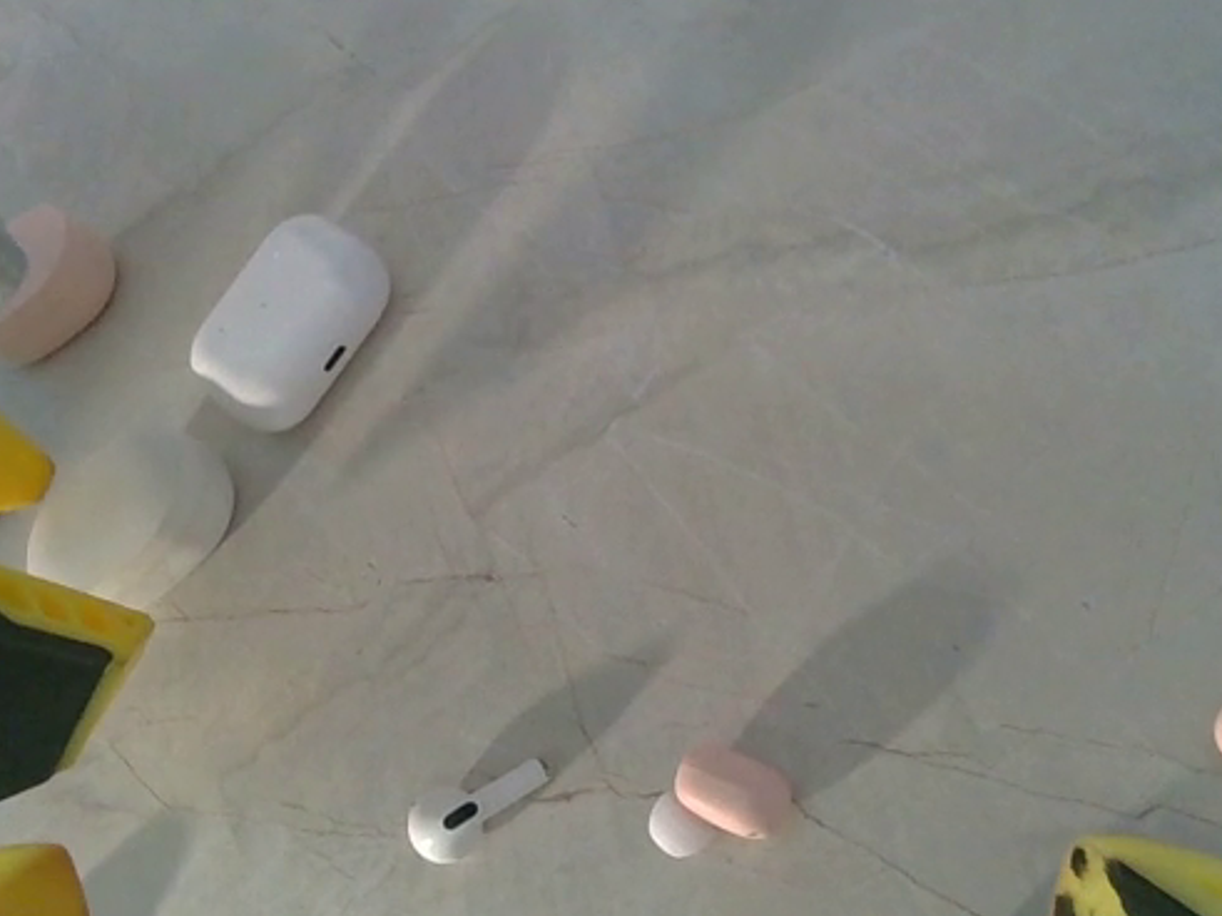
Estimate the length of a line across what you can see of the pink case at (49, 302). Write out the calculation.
Real size: about 5.1 cm
Edge pixels: (34, 361), (73, 215)
Size in pixels = sqrt((73 - 34)^2 + (361 - 215)^2) = 151 px
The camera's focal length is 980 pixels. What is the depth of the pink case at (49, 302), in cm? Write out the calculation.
Depth = focal length * real size / size in pixels = 980 * 5.1 / 151 = 33.1 cm
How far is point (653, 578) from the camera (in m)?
0.212
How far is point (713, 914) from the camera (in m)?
0.185
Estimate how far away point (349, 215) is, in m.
0.292
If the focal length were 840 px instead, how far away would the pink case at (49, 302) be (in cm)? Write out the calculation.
Depth = focal length * real size / size in pixels = 840 * 5.1 / 151 = 28.4 cm
